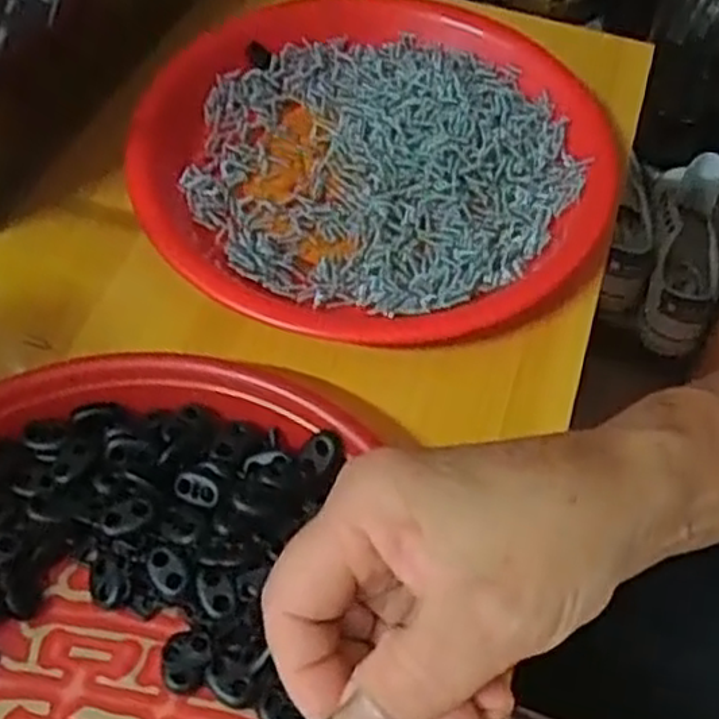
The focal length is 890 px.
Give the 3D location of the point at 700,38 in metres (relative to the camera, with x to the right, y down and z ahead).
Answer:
(0.377, -0.354, 0.984)

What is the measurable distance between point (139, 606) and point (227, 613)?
1.37 inches

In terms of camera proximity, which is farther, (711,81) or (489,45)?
(711,81)

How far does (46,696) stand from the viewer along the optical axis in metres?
0.315

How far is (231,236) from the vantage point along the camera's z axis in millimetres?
426

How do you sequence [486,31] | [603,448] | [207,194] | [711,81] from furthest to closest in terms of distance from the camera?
[711,81] → [486,31] → [207,194] → [603,448]

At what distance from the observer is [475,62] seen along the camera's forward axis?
487 mm

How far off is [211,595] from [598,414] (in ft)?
2.747

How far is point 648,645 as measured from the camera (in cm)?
38.8

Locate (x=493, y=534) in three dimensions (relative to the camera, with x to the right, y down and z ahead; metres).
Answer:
(0.033, 0.043, 0.216)

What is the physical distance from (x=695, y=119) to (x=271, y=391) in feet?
2.760

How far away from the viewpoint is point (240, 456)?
1.160 ft

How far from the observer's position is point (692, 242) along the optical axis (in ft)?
3.237

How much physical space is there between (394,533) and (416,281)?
0.665 feet

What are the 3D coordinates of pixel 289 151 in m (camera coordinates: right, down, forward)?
(-0.035, -0.105, 0.460)

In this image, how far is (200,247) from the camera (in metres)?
0.414

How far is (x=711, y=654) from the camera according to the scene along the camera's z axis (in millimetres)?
390

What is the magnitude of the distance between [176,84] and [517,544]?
1.071 feet

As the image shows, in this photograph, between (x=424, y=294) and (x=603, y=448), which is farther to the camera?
(x=424, y=294)

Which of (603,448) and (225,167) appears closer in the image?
(603,448)

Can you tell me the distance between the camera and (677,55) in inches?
38.89

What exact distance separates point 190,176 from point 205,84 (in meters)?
0.059

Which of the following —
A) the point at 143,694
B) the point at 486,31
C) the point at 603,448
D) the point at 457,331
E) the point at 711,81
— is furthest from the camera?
the point at 711,81
